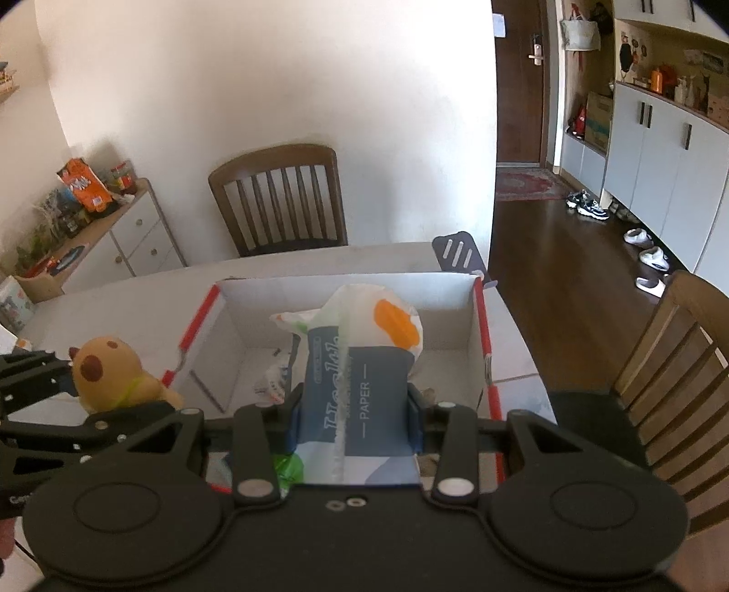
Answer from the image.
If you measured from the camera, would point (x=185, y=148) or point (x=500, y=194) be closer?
point (x=185, y=148)

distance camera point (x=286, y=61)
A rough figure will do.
about 806 mm

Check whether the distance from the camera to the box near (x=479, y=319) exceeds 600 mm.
no

